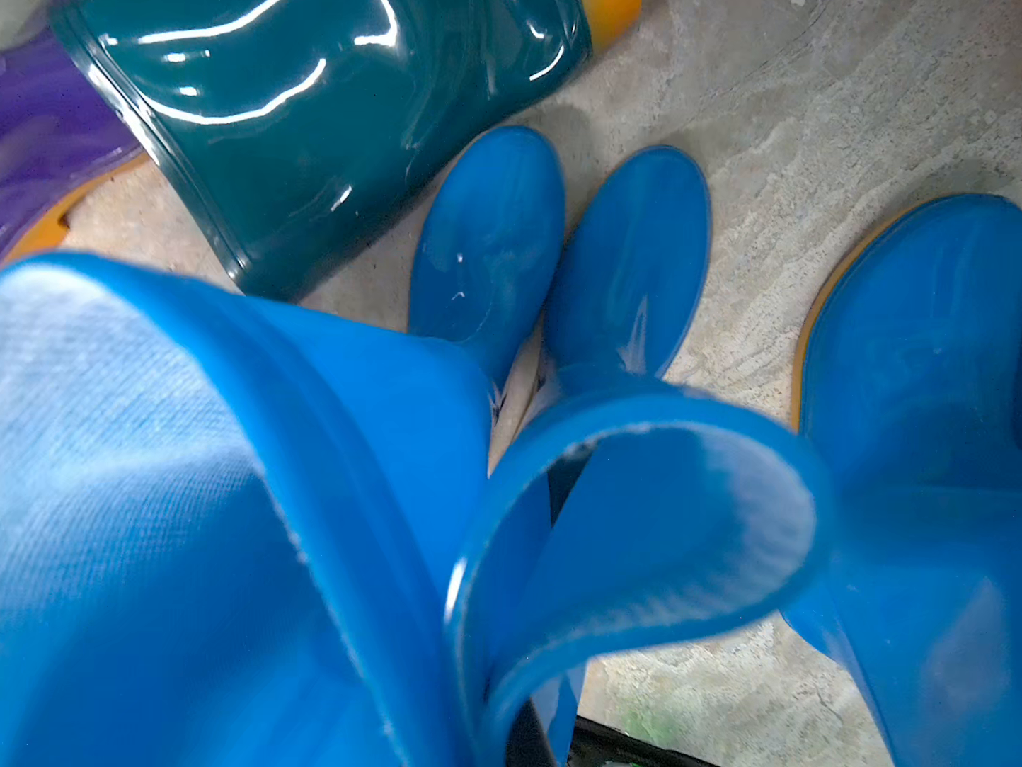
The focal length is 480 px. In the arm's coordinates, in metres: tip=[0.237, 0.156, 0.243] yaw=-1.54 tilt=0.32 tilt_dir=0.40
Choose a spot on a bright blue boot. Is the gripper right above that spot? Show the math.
Bright blue boot: pixel (973, 603)
Going straight down, the gripper lands at: (512, 434)
Gap right in the image ≈ 0.175 m
Gap up in the image ≈ -0.025 m
Image right, in the arm's axes = (cos(yaw), sin(yaw)) = (cos(-1.54), sin(-1.54)) = (0.031, -1.000)
Image up, in the arm's axes = (-sin(yaw), cos(yaw)) = (1.000, 0.031)
Move = gap right * image right + gap up * image up = 0.175 * (0.031, -1.000) + (-0.025) * (1.000, 0.031) = (-0.020, -0.176) m
New position = tip + move = (0.237, 0.156) + (-0.020, -0.176) = (0.217, -0.020) m
Length of the move = sqrt((-0.020)^2 + (-0.176)^2) = 0.177 m
Lined up (within 0.02 m)? 0.177 >= 0.02, so no
